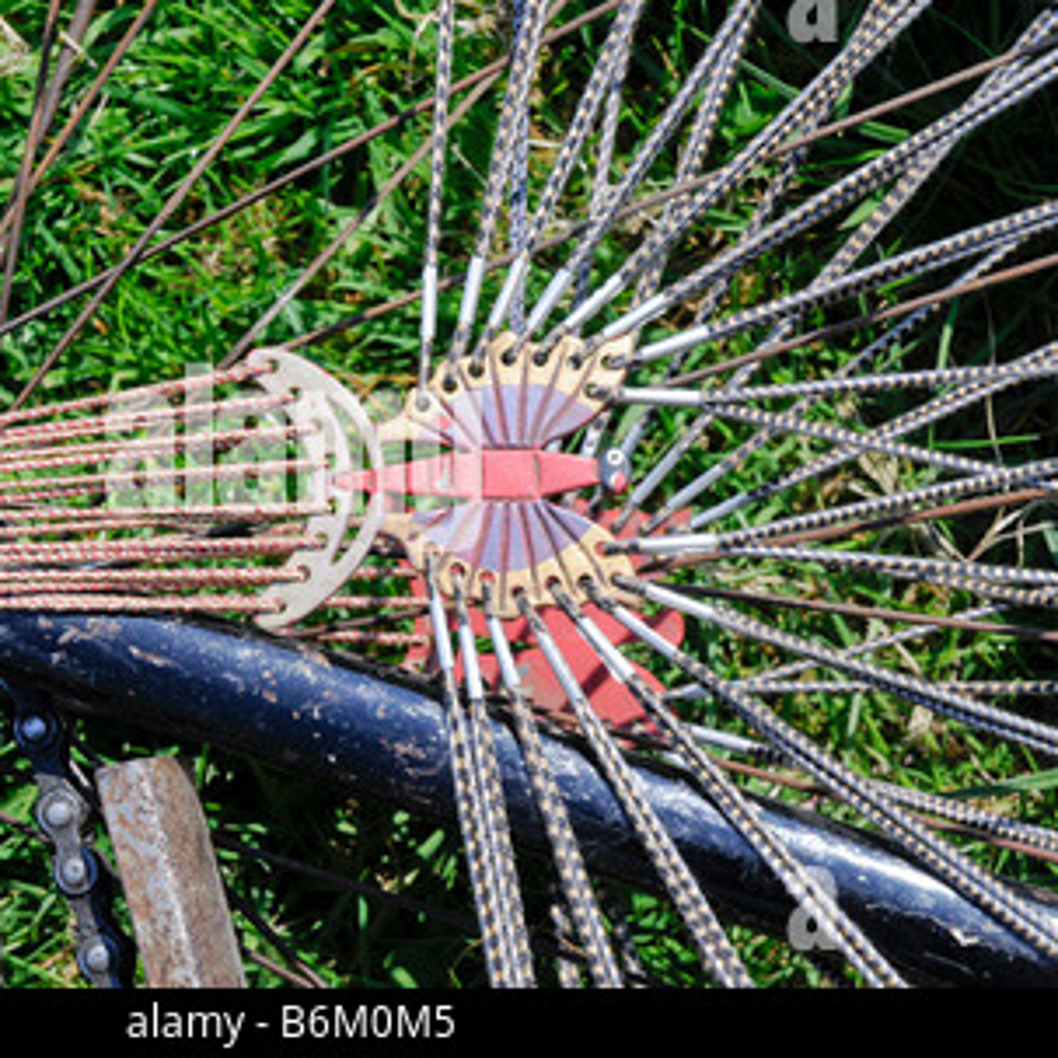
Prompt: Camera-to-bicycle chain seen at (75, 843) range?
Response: 18.3 inches.

